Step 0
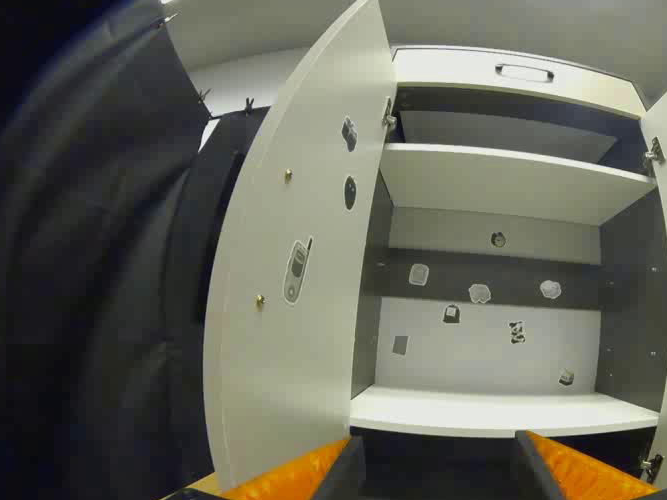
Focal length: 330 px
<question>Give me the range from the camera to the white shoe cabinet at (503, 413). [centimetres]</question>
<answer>The depth is 35.8 centimetres.</answer>
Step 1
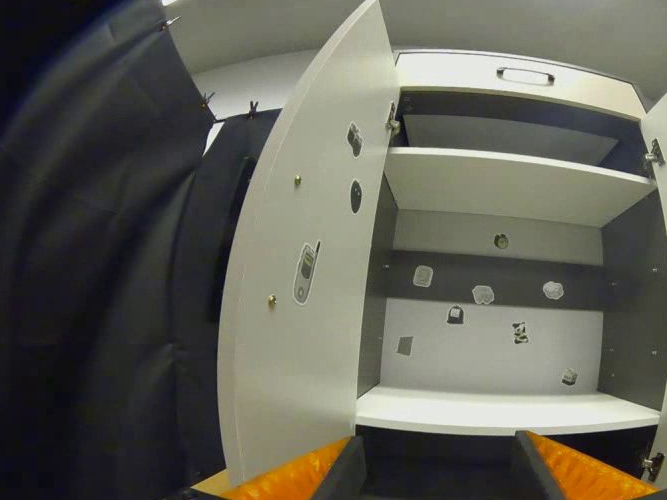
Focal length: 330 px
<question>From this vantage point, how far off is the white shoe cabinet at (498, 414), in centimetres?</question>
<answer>Approximately 35.5 centimetres.</answer>
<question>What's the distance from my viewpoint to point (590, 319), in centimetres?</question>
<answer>Roughly 46.9 centimetres.</answer>
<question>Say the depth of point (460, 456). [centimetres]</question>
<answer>The camera is 48.8 centimetres from point (460, 456).</answer>
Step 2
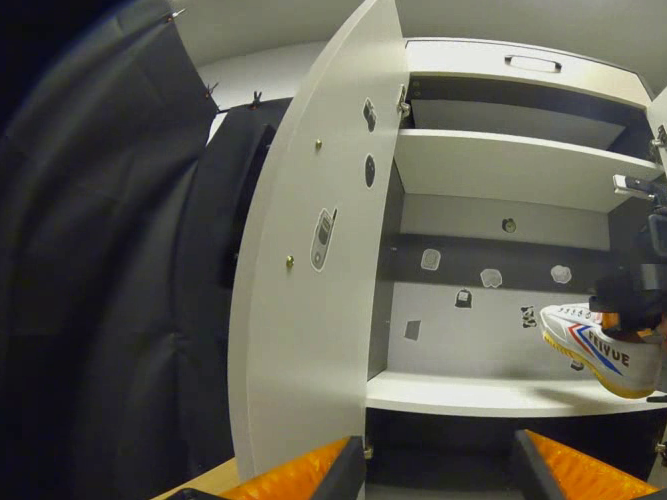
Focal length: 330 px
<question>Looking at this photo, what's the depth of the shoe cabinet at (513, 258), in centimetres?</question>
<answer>Looks like 55.2 centimetres.</answer>
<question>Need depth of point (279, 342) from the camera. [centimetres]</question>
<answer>About 19.8 centimetres.</answer>
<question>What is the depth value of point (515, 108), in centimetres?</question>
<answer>49.5 centimetres from the camera.</answer>
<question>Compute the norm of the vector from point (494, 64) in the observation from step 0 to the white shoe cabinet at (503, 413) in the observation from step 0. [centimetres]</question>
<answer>Approximately 69.9 centimetres.</answer>
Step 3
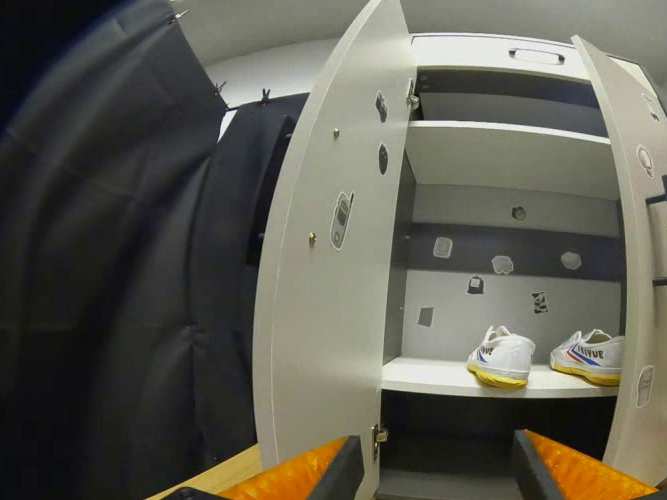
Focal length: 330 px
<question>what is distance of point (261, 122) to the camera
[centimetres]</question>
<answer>Maybe 117.8 centimetres.</answer>
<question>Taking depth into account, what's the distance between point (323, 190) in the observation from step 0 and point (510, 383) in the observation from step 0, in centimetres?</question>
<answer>They're about 51.7 centimetres apart.</answer>
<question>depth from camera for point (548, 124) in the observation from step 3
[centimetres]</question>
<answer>53.3 centimetres, roughly.</answer>
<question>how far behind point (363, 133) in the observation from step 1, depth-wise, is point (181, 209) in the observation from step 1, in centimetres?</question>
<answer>I'd say 60.3 centimetres.</answer>
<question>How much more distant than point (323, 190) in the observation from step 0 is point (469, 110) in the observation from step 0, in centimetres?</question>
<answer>Point (469, 110) in the observation from step 0 is farther by 21.1 centimetres.</answer>
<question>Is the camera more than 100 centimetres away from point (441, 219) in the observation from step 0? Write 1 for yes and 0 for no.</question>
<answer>0</answer>
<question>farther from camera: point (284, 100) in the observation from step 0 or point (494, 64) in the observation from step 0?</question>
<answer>Point (494, 64) in the observation from step 0 is the farther one.</answer>
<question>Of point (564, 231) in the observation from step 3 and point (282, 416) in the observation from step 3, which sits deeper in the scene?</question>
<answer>Point (564, 231) in the observation from step 3 is farther.</answer>
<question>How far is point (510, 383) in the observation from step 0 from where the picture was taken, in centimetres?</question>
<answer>The depth is 48.3 centimetres.</answer>
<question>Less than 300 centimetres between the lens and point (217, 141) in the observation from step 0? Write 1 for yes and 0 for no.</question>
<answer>1</answer>
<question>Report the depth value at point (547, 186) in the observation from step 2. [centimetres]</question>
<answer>About 49.0 centimetres.</answer>
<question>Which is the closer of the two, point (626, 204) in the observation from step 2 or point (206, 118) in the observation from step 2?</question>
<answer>Looks like point (626, 204) in the observation from step 2.</answer>
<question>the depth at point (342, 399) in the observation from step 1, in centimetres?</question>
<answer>34.2 centimetres.</answer>
